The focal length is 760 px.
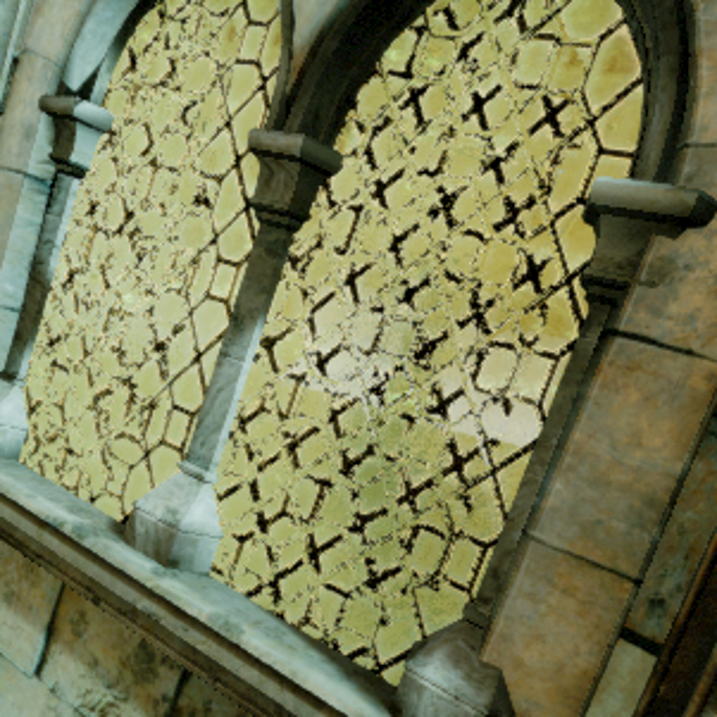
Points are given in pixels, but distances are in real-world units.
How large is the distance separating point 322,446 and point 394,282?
5.48 meters

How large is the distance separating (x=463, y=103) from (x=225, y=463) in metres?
14.7

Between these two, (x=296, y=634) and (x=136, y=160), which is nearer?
(x=296, y=634)

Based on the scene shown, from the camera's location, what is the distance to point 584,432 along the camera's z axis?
1555 mm

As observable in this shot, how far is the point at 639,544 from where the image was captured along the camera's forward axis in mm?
1458

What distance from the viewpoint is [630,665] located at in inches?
56.2

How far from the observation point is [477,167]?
16.5 m

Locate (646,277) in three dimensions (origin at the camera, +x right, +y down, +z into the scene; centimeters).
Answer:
(55, -14, 156)

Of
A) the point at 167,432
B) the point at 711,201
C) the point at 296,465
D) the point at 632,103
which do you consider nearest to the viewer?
the point at 711,201

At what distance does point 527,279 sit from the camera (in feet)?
50.6

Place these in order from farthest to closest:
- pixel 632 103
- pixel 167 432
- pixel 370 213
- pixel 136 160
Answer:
pixel 370 213
pixel 167 432
pixel 136 160
pixel 632 103

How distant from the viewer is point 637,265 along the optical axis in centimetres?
159

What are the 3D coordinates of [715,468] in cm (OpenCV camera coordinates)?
(66, 21, 144)

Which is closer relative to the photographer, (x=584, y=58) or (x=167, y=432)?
(x=167, y=432)

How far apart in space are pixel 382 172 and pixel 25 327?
14.2 m

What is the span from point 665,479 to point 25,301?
7.07 ft

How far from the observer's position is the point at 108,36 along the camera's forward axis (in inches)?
103

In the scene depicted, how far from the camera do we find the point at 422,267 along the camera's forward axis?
1628 centimetres

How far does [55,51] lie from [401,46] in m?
1.24

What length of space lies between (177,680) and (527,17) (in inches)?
584

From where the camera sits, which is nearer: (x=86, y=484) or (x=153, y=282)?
(x=86, y=484)

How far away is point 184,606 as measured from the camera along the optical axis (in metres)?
1.83

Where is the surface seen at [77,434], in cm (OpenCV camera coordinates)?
(-105, 30, 278)
